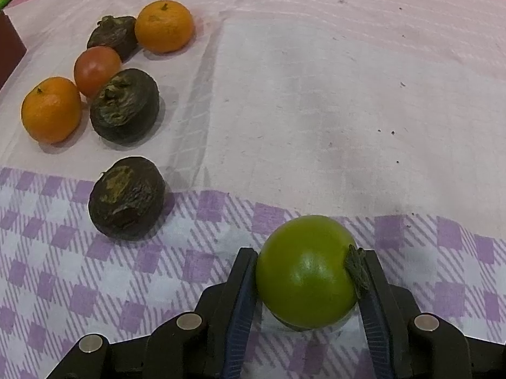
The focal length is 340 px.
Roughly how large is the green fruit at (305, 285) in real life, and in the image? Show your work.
Physical span ≈ 3.6 cm
Endpoints: (303, 216), (307, 329)
Span in pixels = √((307 − 303)² + (329 − 216)²) = 113 px
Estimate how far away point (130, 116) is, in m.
0.145
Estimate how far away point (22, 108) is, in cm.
13.8
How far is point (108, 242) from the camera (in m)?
0.127
